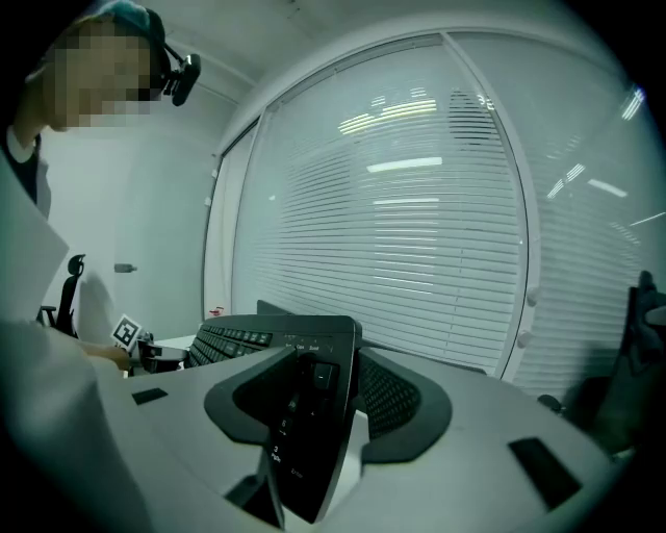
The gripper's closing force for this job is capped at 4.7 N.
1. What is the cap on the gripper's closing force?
The closing force is capped at 4.7 N.
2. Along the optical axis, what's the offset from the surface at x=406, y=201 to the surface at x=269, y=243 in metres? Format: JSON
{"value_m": 0.296}
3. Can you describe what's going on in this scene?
A gripper with two dark fingers is holding a black object above a pale surface in a white room. A person wearing headgear is at the upper left, with their face blurred out. Behind the gripper are glass panels with white slatted coverings, and a black chair stands off to the left.
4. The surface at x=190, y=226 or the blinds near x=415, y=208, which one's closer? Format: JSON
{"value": "blinds near x=415, y=208"}
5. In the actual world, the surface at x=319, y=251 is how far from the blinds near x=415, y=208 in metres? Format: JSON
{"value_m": 0.297}
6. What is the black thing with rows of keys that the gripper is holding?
A computer keyboard
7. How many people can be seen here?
There is one person in view.
